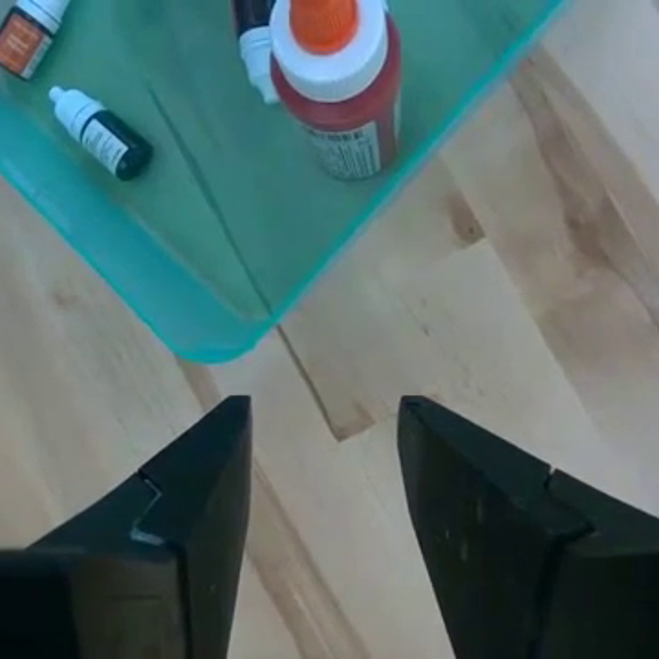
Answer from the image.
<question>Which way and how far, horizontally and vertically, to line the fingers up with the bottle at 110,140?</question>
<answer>3.1 inches left, 1.7 inches up.</answer>
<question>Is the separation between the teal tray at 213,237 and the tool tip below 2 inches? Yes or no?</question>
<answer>No.</answer>
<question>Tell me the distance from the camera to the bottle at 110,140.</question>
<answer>Around 9.2 inches.</answer>
